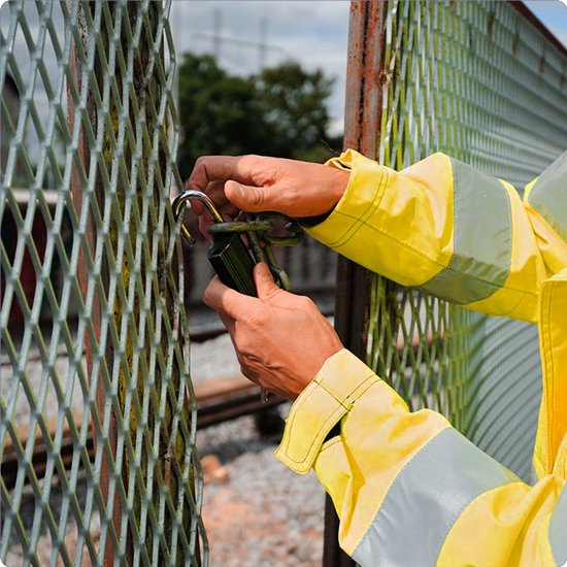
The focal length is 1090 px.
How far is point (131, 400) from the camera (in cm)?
111.0
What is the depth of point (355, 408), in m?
1.094
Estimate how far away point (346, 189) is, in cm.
124.3
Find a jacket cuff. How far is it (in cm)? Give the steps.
Position in the image: (322, 408)
Endpoints: (285, 464), (357, 358)
Size in pixels = √((357 − 285)² + (464 − 358)²) = 128 px
Physical size ≈ 13.0 cm
Depth = focal length × physical size ÷ size in pixels = 1090 × 13.0 ÷ 128 = 110.7 cm
